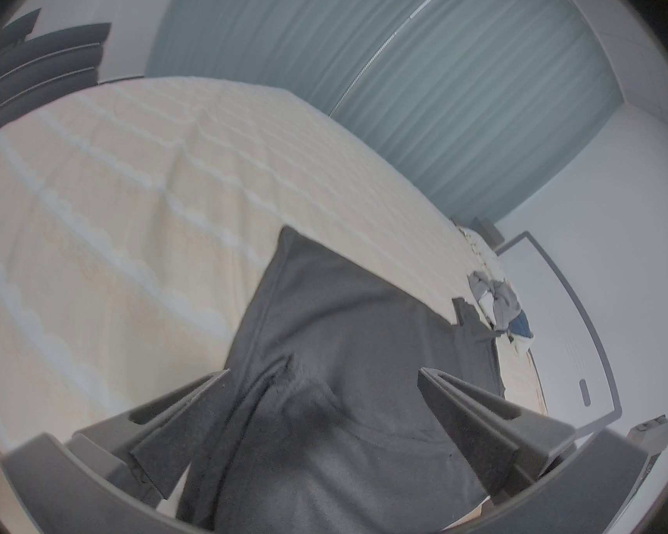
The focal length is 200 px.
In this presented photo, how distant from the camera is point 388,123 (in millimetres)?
1191

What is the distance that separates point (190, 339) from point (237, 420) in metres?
0.059

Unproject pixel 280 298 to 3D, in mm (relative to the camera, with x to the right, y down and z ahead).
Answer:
(-44, 26, 165)

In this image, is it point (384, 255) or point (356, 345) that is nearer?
point (356, 345)

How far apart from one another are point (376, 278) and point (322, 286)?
0.094 meters

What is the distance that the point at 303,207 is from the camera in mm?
272

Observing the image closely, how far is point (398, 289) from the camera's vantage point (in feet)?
0.929

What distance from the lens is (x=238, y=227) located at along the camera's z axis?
18.4cm

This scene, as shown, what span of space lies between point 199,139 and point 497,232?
211.2cm

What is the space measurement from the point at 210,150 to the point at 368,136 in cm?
134.2

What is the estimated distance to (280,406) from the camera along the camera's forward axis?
0.113 meters

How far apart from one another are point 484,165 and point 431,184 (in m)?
0.462

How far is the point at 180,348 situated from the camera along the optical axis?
0.100 metres

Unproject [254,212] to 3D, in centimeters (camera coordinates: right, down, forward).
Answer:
(-8.7, -6.0, 21.0)

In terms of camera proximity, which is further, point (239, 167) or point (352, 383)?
point (239, 167)

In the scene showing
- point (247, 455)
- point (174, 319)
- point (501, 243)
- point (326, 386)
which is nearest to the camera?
point (247, 455)

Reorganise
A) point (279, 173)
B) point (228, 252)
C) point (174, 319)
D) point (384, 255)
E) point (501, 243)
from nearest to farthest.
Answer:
point (174, 319), point (228, 252), point (279, 173), point (384, 255), point (501, 243)

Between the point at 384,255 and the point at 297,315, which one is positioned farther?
the point at 384,255

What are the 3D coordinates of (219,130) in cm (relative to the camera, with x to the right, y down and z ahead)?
(-18.6, -23.0, 26.9)

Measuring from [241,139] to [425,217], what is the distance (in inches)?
27.61

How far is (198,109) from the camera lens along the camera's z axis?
0.902 feet

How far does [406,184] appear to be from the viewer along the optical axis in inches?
39.42

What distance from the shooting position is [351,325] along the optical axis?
0.628 ft
